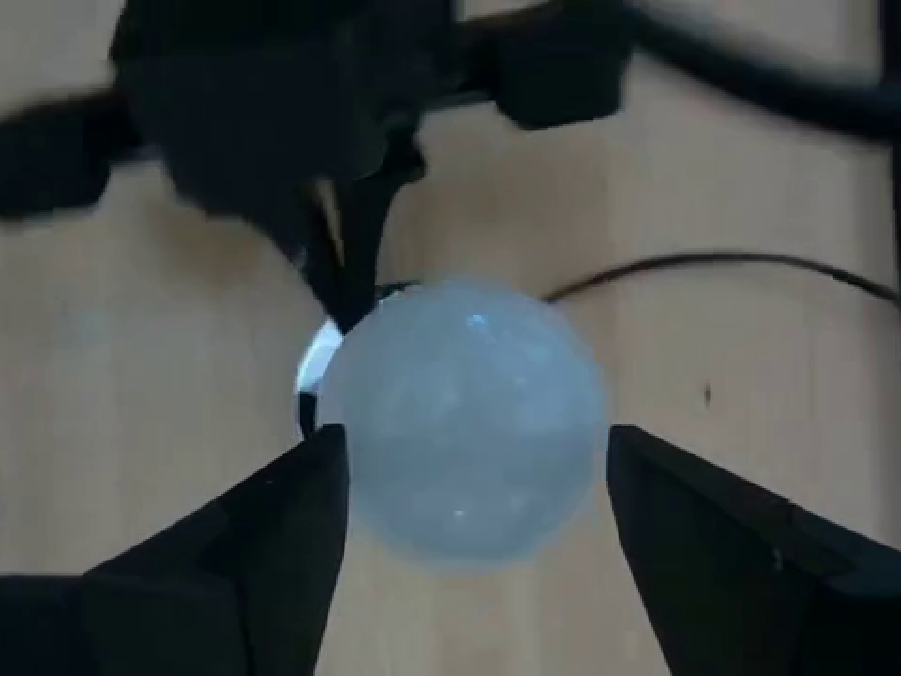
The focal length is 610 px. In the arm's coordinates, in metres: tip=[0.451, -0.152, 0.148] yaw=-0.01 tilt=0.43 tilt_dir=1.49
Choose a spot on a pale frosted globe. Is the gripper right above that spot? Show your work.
Pale frosted globe: pixel (464, 395)
Where the gripper would land: (477, 444)
Offset right in the image ≈ -0.002 m
Offset up in the image ≈ 0.008 m
Image right, in the arm's axes = (cos(yaw), sin(yaw)) = (cos(-0.01), sin(-0.01)) = (1.000, -0.010)
Image up, in the arm's axes = (-sin(yaw), cos(yaw)) = (0.010, 1.000)
Move = offset right × image right + offset up × image up = -0.002 × (1.000, -0.010) + 0.008 × (0.010, 1.000) = (-0.002, 0.008) m
Target = tip + move = (0.451, -0.152) + (-0.002, 0.008) = (0.449, -0.144) m
Length of the move = √((-0.002)² + 0.008²) = 0.008 m
Lined up (within 0.02 m)? 0.008 < 0.02, so yes
